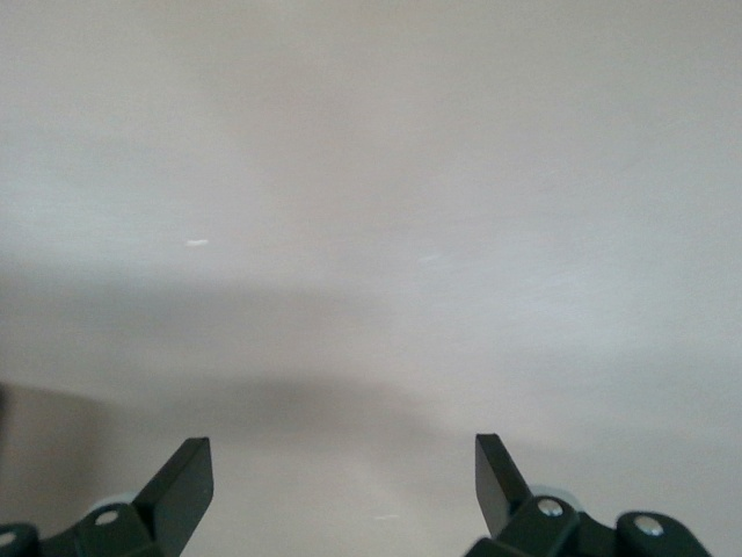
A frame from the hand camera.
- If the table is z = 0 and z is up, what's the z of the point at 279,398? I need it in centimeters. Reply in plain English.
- It's 0.0 centimeters up.
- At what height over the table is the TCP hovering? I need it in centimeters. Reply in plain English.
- The tips are 10.0 centimeters up.
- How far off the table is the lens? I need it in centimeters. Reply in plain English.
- It's 26.6 centimeters up.
